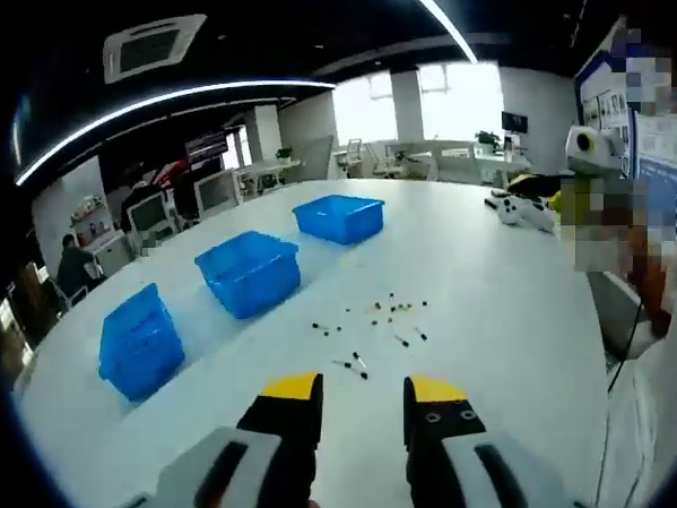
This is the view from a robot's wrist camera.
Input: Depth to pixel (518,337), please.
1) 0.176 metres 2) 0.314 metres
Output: 1
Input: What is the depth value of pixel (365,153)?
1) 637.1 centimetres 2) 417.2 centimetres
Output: 2
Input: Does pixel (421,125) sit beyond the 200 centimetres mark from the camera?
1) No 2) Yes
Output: 2
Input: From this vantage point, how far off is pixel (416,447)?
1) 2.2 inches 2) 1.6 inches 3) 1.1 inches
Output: 1
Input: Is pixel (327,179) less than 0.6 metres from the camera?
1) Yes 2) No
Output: 2
